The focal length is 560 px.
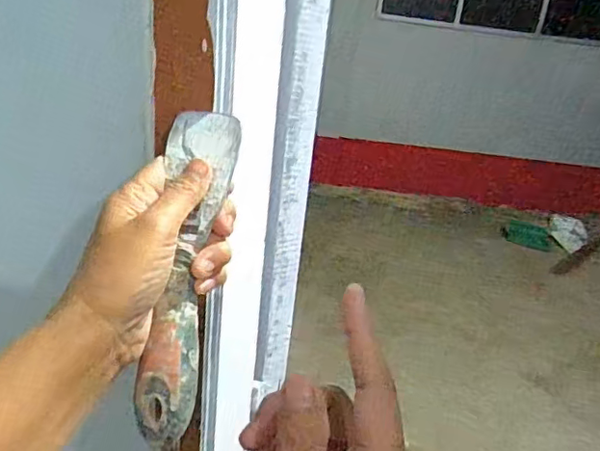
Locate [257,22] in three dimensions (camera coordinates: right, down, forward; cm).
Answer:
(-3.1, -14.9, 41.1)

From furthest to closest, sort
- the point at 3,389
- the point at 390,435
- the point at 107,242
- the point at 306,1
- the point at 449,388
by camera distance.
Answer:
the point at 449,388
the point at 306,1
the point at 107,242
the point at 3,389
the point at 390,435

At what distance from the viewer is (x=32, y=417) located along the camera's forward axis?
25.8cm

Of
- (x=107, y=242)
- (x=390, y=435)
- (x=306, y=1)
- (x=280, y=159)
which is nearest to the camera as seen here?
(x=390, y=435)

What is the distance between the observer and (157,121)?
0.349 metres

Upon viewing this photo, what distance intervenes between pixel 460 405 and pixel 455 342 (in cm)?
23.1

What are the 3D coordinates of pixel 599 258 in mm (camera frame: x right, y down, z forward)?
(1078, 120, 1997)

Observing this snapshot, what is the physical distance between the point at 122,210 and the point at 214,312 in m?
0.124

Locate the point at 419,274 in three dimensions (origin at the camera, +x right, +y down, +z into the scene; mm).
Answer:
(510, 208, 2377)

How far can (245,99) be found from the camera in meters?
0.432

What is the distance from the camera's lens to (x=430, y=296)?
7.486 ft

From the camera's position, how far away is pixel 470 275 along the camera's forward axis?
2.205m

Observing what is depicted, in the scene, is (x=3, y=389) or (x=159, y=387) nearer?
(x=3, y=389)

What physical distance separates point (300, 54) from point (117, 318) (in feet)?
0.842

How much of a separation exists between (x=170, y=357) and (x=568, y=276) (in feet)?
6.727

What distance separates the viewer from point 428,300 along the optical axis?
228.6 cm

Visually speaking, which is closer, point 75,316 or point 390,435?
point 390,435

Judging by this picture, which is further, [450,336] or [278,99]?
[450,336]

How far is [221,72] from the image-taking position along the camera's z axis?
32.6 centimetres

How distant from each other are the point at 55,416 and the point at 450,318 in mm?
2077

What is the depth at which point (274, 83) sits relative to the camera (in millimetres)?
430

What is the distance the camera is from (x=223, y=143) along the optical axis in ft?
1.082

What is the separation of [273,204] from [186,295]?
0.187m
